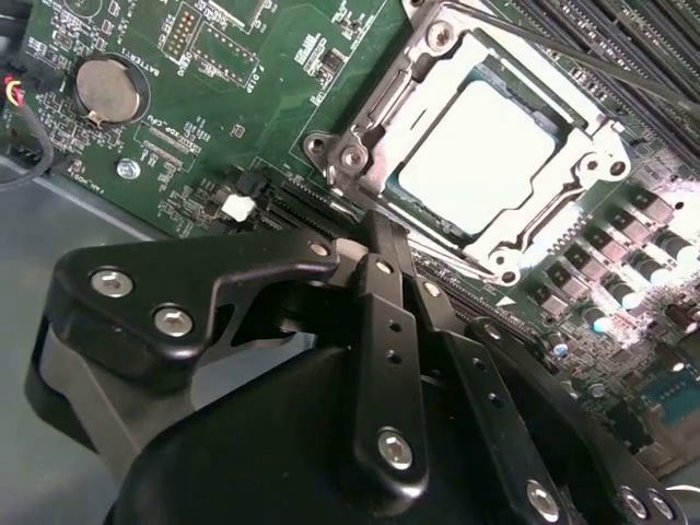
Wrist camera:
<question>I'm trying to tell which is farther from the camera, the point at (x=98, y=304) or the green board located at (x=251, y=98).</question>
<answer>the green board located at (x=251, y=98)</answer>
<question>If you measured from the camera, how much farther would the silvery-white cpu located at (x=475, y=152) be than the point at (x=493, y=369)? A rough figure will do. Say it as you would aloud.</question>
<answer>six centimetres</answer>
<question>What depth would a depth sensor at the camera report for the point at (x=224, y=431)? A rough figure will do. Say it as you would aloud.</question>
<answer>six centimetres</answer>
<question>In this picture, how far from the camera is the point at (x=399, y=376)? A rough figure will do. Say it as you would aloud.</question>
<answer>eight centimetres</answer>
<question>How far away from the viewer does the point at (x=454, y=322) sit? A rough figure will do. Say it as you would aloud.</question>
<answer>eleven centimetres</answer>
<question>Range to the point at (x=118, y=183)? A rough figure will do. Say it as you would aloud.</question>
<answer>sixteen centimetres</answer>
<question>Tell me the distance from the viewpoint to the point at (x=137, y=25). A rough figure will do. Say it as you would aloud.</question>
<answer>fourteen centimetres</answer>
